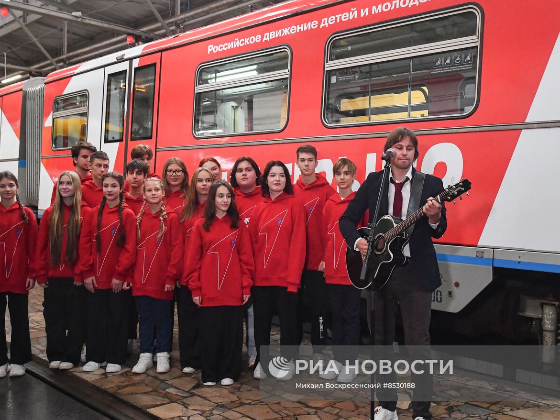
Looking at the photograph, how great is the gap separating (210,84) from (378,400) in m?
3.99

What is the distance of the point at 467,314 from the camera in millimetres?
4642

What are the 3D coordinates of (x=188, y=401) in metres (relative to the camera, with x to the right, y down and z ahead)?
(-0.66, 1.38, 4.01)

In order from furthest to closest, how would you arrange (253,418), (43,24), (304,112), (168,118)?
(43,24)
(168,118)
(304,112)
(253,418)

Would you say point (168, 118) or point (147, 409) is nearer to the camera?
point (147, 409)

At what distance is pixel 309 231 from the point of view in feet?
15.4

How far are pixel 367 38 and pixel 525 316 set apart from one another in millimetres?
2600

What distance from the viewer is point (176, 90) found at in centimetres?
669

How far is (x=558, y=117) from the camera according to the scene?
3.85m

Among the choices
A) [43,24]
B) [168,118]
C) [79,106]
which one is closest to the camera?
[168,118]

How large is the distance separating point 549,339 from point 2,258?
421 cm

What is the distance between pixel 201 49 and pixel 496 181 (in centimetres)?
375

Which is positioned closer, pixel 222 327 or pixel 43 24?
pixel 222 327

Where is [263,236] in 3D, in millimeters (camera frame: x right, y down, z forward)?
(-133, 213, 4583)

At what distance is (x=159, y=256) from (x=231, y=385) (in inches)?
47.7

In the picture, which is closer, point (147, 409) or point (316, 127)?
point (147, 409)

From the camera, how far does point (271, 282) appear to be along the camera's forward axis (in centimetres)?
448

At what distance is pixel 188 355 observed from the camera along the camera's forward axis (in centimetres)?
473

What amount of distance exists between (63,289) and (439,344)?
342 centimetres

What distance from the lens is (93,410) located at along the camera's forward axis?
3.85 m

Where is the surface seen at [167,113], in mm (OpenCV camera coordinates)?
(-1373, -1177, 6800)

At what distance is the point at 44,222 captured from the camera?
466 cm

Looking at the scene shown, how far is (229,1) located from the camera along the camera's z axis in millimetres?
10632
